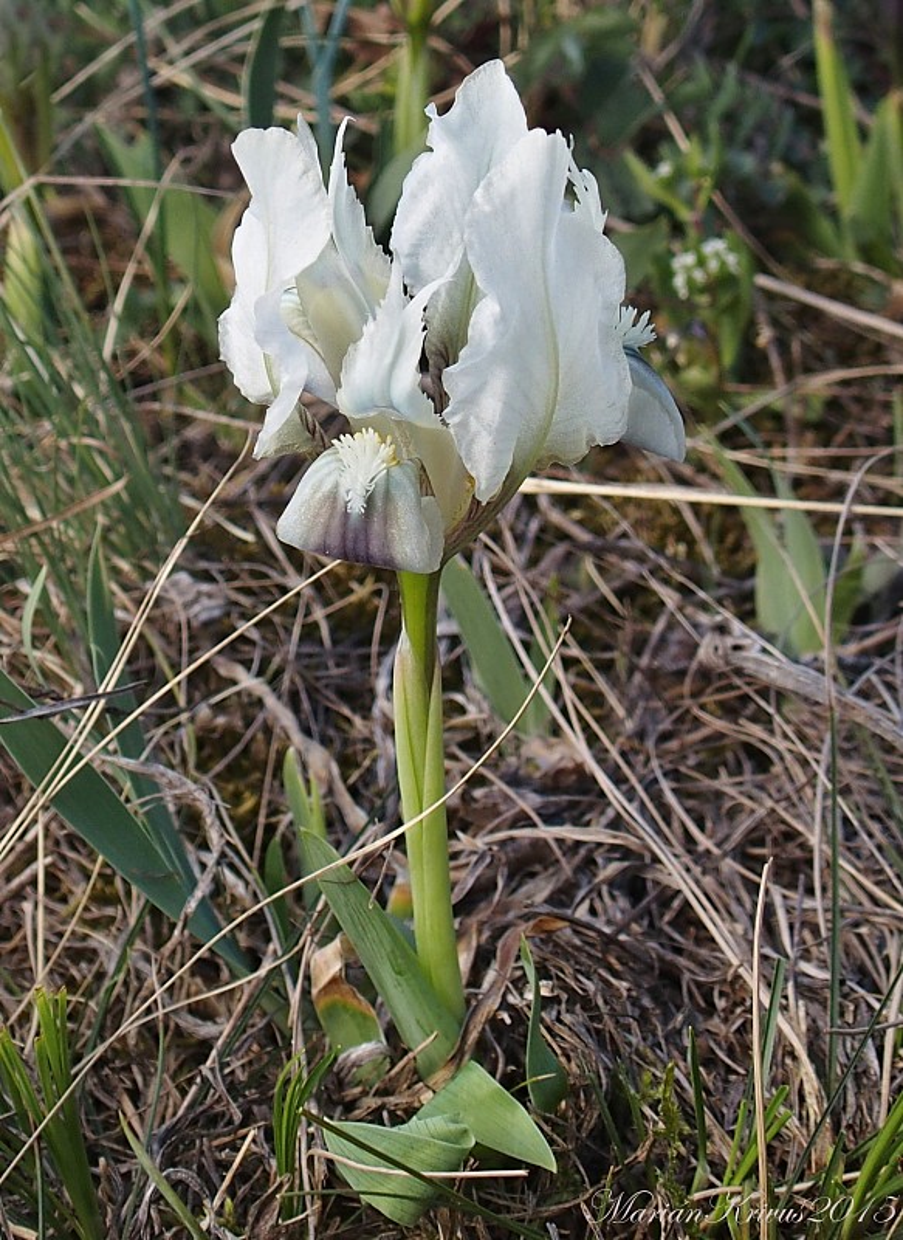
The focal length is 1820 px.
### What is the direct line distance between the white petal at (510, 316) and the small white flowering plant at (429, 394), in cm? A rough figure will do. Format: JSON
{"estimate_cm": 2}

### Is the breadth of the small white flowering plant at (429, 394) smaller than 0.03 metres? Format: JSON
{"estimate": false}

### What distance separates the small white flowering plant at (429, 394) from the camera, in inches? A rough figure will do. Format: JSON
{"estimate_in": 9}

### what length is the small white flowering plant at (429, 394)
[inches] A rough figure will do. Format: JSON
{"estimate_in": 5}

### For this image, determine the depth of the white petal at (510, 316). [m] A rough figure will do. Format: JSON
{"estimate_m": 0.20}

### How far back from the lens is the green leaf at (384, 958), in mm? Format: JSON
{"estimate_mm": 236}

